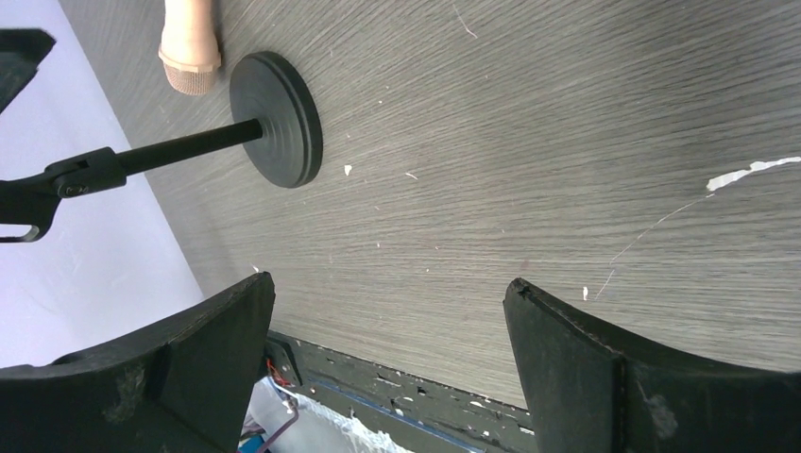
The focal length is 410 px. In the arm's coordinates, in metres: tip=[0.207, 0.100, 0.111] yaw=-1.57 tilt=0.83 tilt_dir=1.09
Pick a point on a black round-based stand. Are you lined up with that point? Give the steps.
Black round-based stand: at (271, 96)
Going straight down, the gripper lands at: (525, 195)
Gap right in the picture: about -0.202 m
Gap up in the picture: about 0.025 m
Picture right, in the arm's axes = (cos(yaw), sin(yaw)) = (cos(-1.57), sin(-1.57)) = (0.001, -1.000)
Picture up, in the arm's axes = (-sin(yaw), cos(yaw)) = (1.000, 0.001)
Move = gap right * picture right + gap up * picture up = -0.202 * (0.001, -1.000) + 0.025 * (1.000, 0.001) = (0.025, 0.202) m
New position = tip + move = (0.207, 0.100) + (0.025, 0.202) = (0.232, 0.302) m
Distance to move = sqrt(0.025^2 + 0.202^2) = 0.204 m
Lined up (within 0.02 m)? 0.204 >= 0.02, so no
